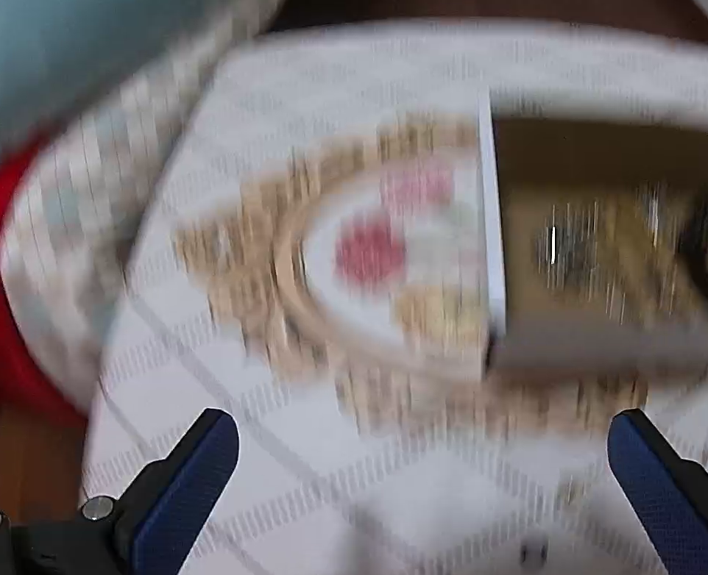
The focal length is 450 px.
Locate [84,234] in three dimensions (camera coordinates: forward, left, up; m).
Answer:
(0.307, 0.213, 0.039)

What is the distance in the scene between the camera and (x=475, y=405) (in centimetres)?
20.7

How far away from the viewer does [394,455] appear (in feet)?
0.669

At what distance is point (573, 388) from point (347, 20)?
1.246 m

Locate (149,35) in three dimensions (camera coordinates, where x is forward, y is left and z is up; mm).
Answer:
(366, 212, 244)

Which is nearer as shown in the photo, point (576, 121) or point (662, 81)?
point (576, 121)

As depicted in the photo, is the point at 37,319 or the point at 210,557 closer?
the point at 210,557

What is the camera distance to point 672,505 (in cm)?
6.4

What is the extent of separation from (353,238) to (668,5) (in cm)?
157.0

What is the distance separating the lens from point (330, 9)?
1.183 m

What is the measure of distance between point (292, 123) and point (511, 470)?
272 millimetres

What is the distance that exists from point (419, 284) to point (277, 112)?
18.7 cm

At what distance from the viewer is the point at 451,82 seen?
0.312m

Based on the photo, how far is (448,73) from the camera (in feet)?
1.042

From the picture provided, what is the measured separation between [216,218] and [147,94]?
184 millimetres

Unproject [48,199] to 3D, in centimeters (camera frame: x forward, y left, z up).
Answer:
(29.7, 24.9, 6.7)

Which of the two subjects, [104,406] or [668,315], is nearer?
[668,315]

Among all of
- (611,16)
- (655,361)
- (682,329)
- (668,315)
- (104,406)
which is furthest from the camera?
(611,16)

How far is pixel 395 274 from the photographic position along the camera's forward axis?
0.247 m

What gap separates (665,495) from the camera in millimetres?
67

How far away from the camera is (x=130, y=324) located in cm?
26.6

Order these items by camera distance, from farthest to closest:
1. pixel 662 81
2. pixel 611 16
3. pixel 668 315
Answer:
pixel 611 16
pixel 662 81
pixel 668 315

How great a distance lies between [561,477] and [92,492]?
10.28 inches
